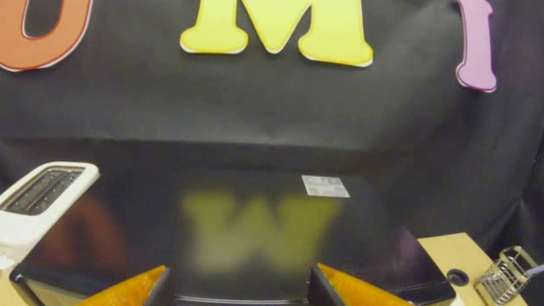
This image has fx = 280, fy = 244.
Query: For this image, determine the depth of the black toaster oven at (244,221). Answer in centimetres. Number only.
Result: 22.6
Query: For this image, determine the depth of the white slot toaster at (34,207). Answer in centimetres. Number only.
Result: 23.9
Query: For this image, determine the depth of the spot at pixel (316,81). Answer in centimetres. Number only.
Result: 47.8
